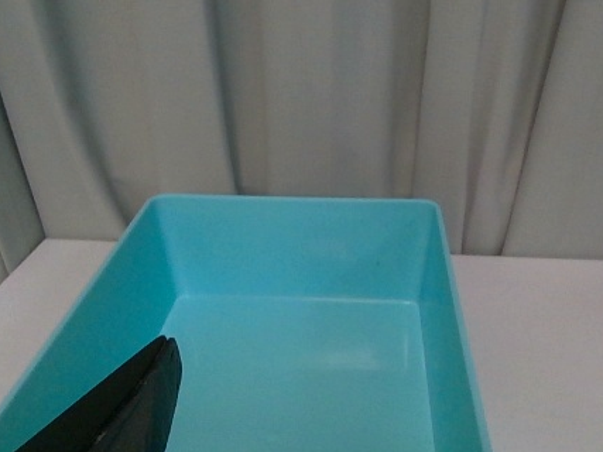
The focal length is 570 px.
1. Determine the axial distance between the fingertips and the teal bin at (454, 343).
Roughly 0.175 meters.
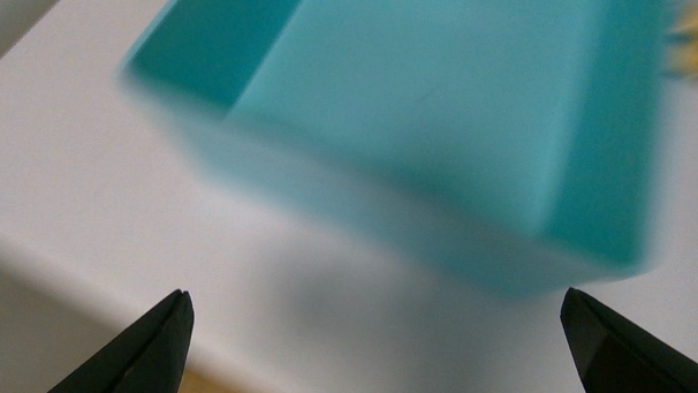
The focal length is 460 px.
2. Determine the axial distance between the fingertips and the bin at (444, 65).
Roughly 0.258 meters.
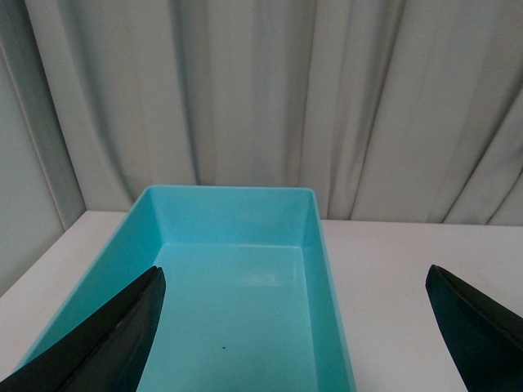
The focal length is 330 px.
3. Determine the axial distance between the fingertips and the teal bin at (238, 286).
Roughly 0.246 meters.
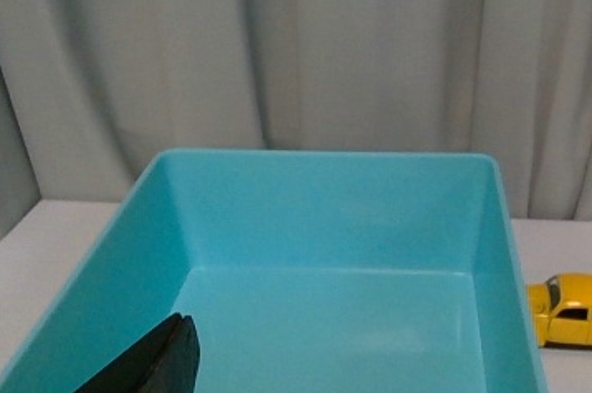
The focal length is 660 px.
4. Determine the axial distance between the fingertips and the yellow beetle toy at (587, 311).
Roughly 0.256 meters.
